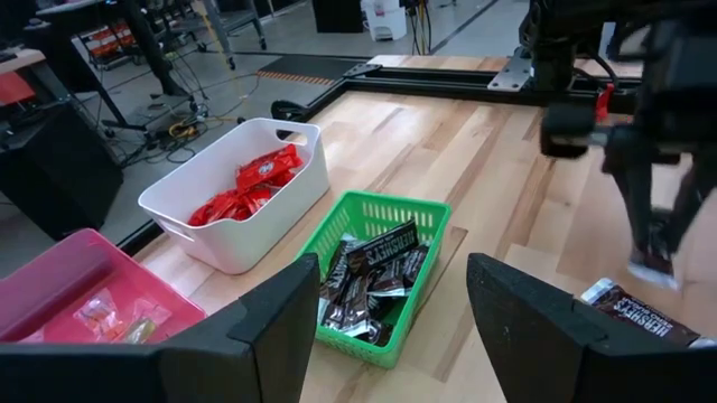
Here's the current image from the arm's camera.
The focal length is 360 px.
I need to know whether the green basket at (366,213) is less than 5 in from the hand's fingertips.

No

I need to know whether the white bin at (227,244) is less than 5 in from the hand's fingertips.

No

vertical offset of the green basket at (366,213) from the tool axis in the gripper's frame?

Down by 3.2 in

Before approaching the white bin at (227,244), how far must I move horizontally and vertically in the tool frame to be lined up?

Left by 5.7 in; down by 4.2 in

